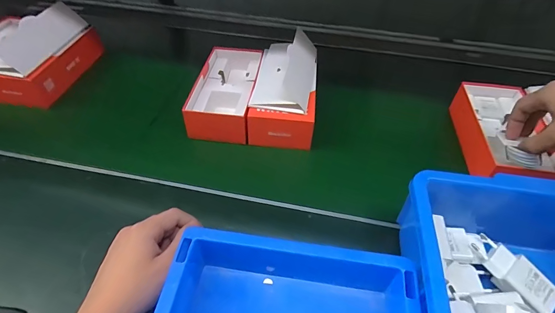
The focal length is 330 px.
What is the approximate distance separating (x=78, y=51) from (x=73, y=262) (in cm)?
40.3

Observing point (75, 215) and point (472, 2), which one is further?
point (472, 2)

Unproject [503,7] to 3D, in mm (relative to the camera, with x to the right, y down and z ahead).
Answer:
(703, -463, 1015)

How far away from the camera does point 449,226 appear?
1.150 ft

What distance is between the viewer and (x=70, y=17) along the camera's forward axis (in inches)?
22.78

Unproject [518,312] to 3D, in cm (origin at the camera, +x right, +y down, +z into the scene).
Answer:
(19.1, 12.3, 25.9)

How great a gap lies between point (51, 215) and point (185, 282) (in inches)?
8.77

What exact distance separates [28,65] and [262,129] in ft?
1.246

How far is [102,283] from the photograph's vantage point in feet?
0.975

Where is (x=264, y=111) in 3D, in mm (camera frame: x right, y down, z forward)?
(-18, -62, 450)

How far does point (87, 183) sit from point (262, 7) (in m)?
1.082

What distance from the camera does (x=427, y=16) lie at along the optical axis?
3.820 feet

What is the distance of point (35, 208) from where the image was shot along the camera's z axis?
0.401 m

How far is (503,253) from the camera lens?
32.8cm

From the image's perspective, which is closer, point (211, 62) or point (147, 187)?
point (147, 187)

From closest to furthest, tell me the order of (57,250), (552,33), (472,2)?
(57,250) → (552,33) → (472,2)

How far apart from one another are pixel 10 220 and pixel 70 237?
0.081m

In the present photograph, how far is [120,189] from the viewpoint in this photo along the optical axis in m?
0.418

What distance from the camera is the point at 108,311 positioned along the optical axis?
0.915ft

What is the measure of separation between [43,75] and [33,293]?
35.2 cm

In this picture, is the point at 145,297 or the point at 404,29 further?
the point at 404,29

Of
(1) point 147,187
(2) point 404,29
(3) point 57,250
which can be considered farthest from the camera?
(2) point 404,29

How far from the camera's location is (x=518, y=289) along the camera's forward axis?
1.009 ft
